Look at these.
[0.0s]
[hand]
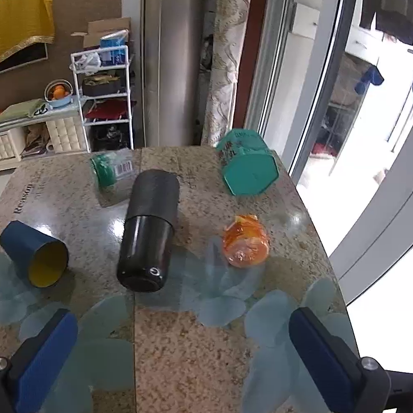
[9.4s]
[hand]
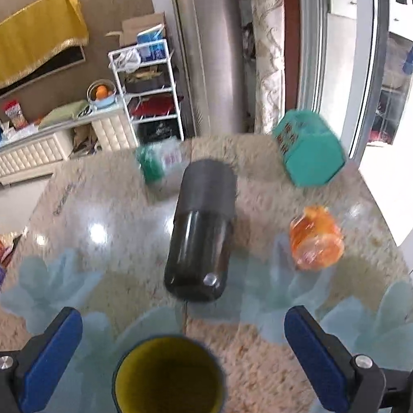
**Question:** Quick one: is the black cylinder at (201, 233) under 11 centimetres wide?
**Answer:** Yes

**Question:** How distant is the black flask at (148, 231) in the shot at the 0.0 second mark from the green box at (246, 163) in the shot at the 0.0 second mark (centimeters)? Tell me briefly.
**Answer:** Around 21.2 centimetres, point to point.

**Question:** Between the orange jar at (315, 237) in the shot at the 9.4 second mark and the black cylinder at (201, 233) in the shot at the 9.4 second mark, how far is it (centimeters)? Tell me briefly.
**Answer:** About 12.7 centimetres apart.

